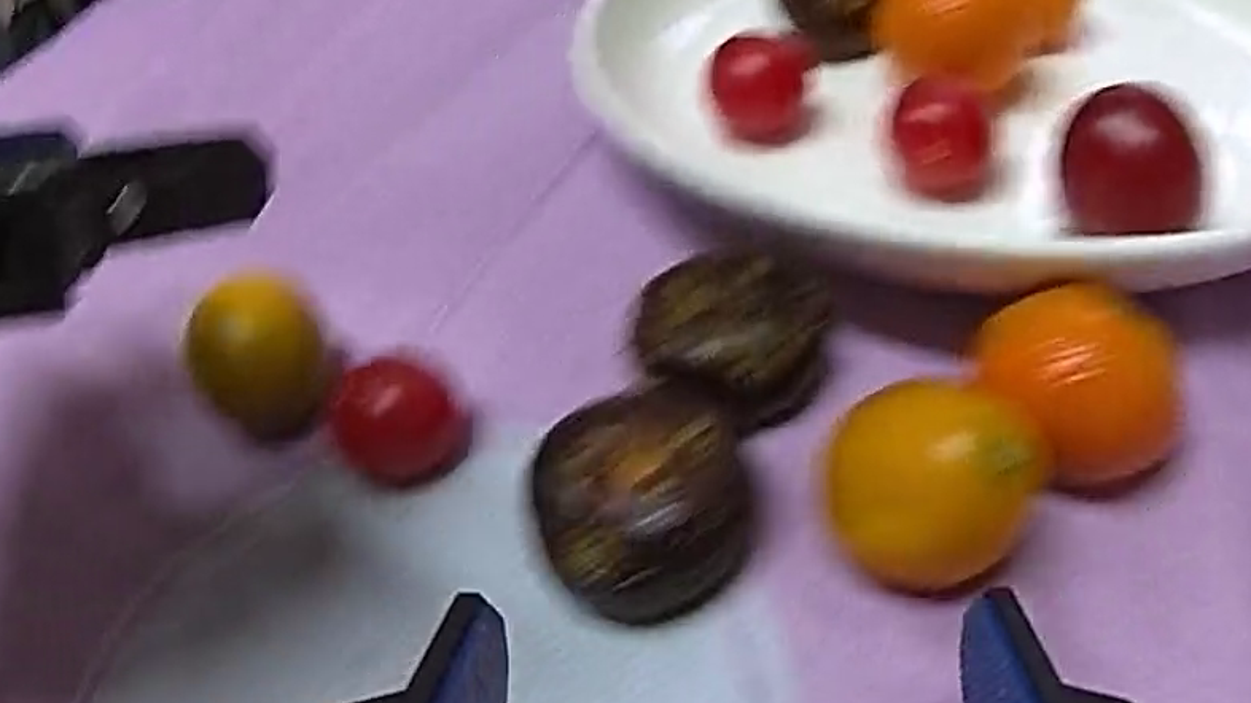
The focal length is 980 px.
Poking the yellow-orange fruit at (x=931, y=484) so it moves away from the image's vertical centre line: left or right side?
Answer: left
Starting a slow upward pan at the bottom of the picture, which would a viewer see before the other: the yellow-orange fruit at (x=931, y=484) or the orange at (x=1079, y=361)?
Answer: the yellow-orange fruit
